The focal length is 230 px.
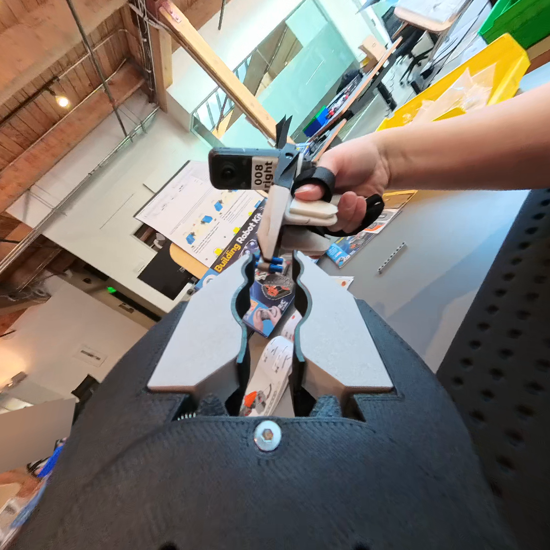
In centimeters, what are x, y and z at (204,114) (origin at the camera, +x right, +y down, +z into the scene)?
(-126.5, -286.5, 411.7)

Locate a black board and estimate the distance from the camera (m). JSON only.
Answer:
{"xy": [506, 327], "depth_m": 0.223}

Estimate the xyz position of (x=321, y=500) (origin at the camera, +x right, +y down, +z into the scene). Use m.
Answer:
(0.008, 0.040, 0.041)

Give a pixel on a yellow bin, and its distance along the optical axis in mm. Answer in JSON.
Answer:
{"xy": [476, 74], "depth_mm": 476}

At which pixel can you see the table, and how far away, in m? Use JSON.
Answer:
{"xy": [446, 283], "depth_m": 0.322}

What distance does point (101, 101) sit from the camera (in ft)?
11.346

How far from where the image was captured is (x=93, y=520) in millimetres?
40

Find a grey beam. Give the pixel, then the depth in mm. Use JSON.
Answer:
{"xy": [391, 257], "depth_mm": 431}

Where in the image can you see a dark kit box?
[238,253]

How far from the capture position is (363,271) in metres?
0.482

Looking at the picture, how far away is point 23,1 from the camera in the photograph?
6.869ft

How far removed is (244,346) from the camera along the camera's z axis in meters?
0.075

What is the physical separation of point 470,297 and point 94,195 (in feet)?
16.997

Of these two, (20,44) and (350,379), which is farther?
(20,44)

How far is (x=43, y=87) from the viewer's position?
2754mm

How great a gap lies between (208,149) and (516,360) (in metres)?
5.324

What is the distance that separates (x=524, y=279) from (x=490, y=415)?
143 millimetres

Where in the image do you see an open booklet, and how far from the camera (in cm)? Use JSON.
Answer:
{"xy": [277, 357], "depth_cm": 48.6}

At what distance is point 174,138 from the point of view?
4.414 metres

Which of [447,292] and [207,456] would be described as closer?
[207,456]

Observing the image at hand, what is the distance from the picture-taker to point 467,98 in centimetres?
46.3

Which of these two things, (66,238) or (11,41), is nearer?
(11,41)

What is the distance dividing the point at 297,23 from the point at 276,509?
22.610 feet
